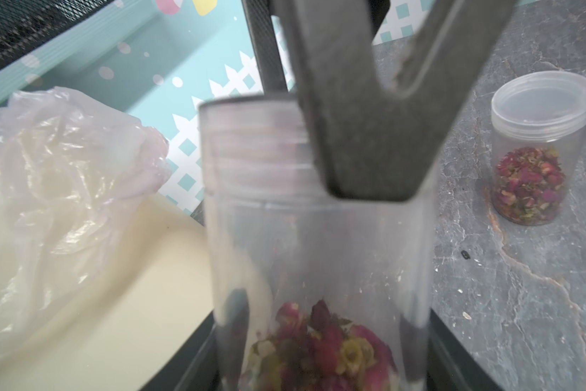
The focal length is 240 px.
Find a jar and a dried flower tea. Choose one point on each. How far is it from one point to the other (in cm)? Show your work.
Jar: pixel (542, 105), depth ~ 16.1 cm
Dried flower tea: pixel (528, 195), depth ~ 20.0 cm
Gap in the image plane ~ 6.5 cm
Depth gap = 20.0 - 16.1 = 3.9 cm
Distance = sqrt(gap in the image plane**2 + depth gap**2) = sqrt(6.5**2 + 3.9**2) = 7.6 cm
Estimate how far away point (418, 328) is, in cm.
6.3
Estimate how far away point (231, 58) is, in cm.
63.6
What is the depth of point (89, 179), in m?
0.118
